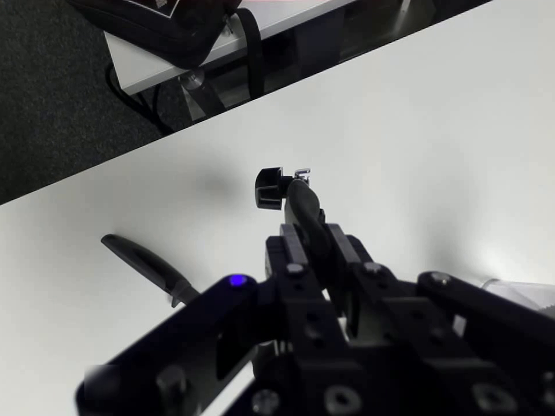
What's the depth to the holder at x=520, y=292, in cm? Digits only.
44

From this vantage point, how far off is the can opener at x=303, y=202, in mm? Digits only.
187

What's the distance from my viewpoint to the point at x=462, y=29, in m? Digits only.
0.50

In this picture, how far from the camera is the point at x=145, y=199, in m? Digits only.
0.51

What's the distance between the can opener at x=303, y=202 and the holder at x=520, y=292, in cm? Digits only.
35

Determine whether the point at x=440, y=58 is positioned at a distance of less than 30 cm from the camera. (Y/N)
N

